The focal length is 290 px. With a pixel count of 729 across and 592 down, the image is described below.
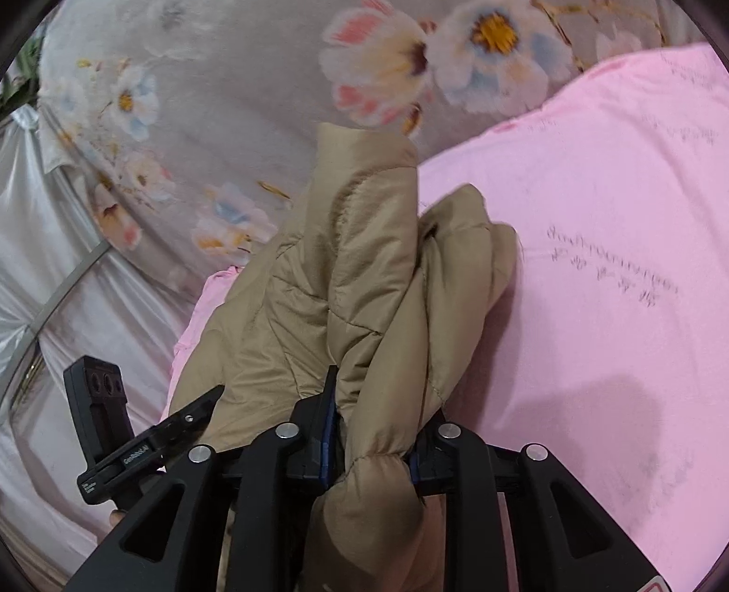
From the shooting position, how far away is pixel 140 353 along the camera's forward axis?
0.570 meters

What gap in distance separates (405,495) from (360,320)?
0.061 metres

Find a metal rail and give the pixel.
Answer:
[67,284]

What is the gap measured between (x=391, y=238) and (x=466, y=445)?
0.259ft

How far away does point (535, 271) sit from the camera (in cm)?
17.8

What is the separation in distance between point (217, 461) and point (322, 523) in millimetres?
35

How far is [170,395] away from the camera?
1.785 ft

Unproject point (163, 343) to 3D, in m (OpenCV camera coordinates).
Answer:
(-0.539, 0.122, 0.635)

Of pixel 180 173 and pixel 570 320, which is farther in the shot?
pixel 180 173

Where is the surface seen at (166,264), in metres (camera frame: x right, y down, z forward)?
(-0.552, -0.091, 0.670)

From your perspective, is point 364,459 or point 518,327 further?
point 518,327

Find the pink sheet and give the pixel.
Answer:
(622, 271)

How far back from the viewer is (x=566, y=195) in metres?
0.191

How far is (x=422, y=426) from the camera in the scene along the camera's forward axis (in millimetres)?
81

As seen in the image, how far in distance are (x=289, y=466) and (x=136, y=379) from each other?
740 mm

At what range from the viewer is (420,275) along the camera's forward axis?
110mm

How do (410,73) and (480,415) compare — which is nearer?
(480,415)

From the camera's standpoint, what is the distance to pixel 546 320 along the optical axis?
15.1cm

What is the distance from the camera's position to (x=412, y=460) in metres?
0.073
